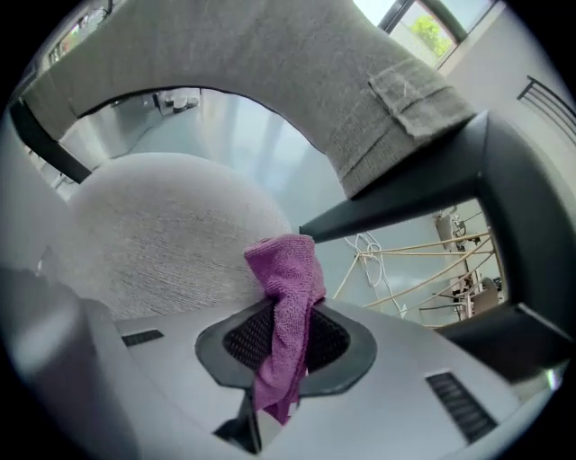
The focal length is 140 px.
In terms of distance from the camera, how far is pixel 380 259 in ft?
2.623

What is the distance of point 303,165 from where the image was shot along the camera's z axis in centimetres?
93.3

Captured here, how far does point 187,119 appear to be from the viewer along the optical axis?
2.557 ft

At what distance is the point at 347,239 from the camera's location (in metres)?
0.776

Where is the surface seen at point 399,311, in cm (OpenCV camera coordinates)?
(72.3, 56.1, 68.2)

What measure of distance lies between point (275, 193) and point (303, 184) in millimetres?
214

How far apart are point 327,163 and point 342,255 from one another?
77.7cm

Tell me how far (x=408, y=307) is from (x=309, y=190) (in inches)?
43.40

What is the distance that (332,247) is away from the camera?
2.340ft

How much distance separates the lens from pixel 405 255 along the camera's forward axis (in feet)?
3.024

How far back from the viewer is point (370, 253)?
78.6 cm

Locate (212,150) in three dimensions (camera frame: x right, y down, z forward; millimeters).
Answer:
(-500, -495, 725)

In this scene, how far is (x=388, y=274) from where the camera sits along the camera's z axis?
2.523 feet

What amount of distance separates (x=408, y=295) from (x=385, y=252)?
400mm

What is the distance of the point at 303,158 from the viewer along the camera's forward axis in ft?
3.191

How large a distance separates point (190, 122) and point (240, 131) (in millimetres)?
446

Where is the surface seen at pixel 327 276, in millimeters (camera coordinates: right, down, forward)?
(175, 236, 630)
